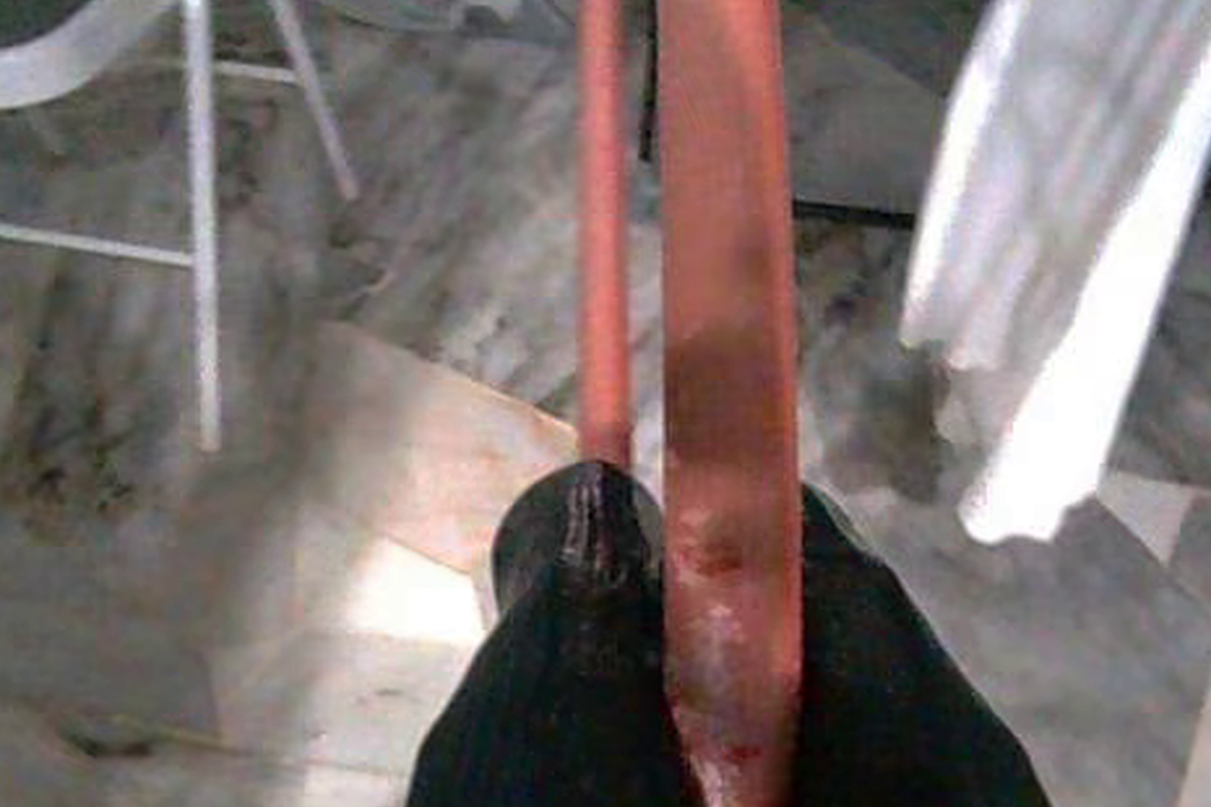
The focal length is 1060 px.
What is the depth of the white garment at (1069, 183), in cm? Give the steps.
Actual span: about 15.7 cm
Edge pixels: (943, 139), (1186, 225)
Span in pixels = sqrt((1186 - 943)^2 + (225 - 139)^2) = 258 px
Depth = focal length * actual span / span in pixels = 1060 * 15.7 / 258 = 64.5 cm
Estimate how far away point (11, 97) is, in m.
0.733
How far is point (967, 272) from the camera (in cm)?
72.3
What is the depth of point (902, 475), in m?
0.995
